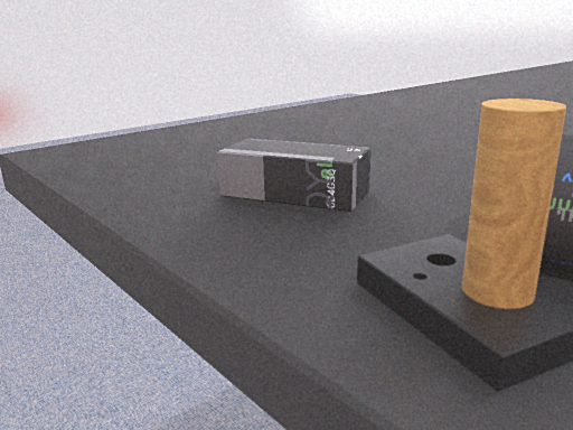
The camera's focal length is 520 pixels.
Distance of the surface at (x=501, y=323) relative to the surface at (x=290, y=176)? Around 0.144 metres.
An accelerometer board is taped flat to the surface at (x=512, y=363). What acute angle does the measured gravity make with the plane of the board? Around 0 deg.
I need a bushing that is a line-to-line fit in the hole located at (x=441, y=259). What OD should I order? Around 0.010 metres.
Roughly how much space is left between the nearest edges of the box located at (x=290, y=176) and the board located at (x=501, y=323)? Around 0.063 metres.
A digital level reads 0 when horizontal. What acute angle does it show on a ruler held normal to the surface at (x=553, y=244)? Around 25 deg.
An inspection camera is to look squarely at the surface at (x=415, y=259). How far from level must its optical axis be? Around 90 deg.
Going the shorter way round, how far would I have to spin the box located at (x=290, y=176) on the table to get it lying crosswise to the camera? Around 23 deg.
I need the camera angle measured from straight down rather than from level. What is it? Around 69 deg.
